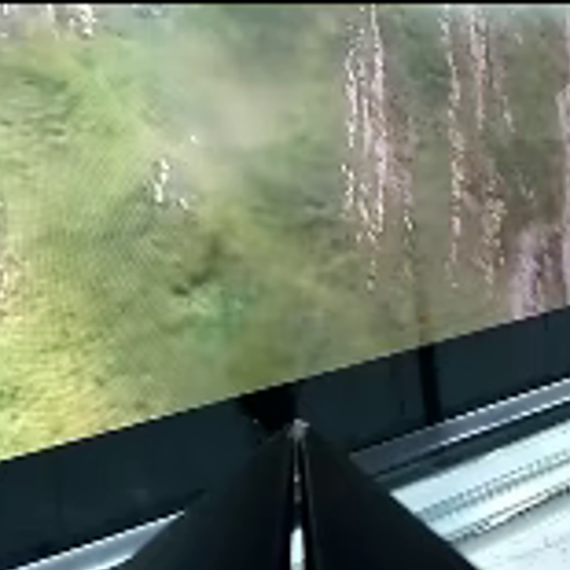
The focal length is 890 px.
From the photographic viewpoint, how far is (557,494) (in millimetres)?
493

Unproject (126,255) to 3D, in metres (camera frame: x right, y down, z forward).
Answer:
(-0.060, -0.011, 0.334)

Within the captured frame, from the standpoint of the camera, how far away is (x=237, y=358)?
363 millimetres

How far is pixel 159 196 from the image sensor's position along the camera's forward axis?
342 mm

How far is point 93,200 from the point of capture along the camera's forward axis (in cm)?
32.7

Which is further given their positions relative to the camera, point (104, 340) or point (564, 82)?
point (564, 82)

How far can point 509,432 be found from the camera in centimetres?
47.8

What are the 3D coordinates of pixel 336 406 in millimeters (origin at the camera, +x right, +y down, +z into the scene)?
(24, 56, 407)

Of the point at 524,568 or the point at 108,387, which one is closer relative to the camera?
the point at 108,387

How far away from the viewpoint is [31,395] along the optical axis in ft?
1.034

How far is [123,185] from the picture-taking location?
33.3 centimetres

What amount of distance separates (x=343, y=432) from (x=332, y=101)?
0.150 metres

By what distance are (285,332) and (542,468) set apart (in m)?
0.201

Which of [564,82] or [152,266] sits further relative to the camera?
[564,82]

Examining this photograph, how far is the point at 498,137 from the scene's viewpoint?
0.446m

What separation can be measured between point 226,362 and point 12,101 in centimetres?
12.9

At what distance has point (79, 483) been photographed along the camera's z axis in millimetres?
335

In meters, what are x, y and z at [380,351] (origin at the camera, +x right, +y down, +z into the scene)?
(0.044, 0.031, 0.408)

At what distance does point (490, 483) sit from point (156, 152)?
25.7 centimetres

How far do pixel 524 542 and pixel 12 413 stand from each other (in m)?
0.297

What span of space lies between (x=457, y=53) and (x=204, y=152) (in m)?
0.149
